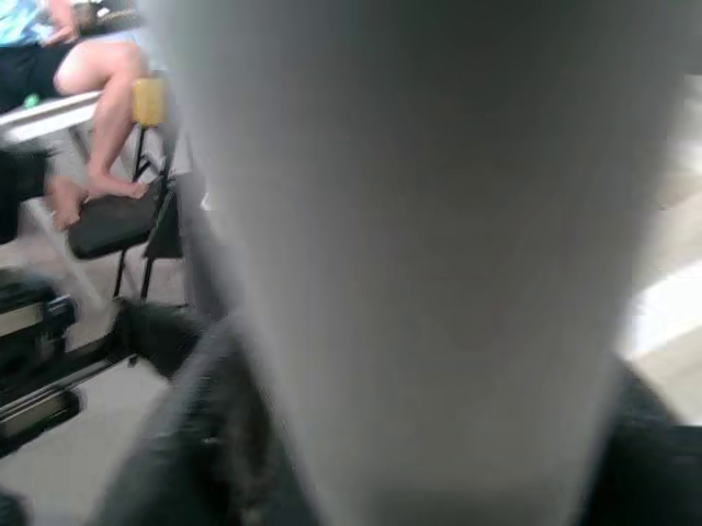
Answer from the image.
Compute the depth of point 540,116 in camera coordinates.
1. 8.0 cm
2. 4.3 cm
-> 2. 4.3 cm
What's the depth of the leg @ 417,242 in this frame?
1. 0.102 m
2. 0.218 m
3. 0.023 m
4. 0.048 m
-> 4. 0.048 m
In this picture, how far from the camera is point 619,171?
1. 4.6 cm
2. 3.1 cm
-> 1. 4.6 cm
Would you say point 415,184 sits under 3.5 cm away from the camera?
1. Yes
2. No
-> 2. No
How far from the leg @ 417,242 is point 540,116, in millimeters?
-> 17 mm
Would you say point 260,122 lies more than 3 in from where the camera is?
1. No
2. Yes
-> 1. No
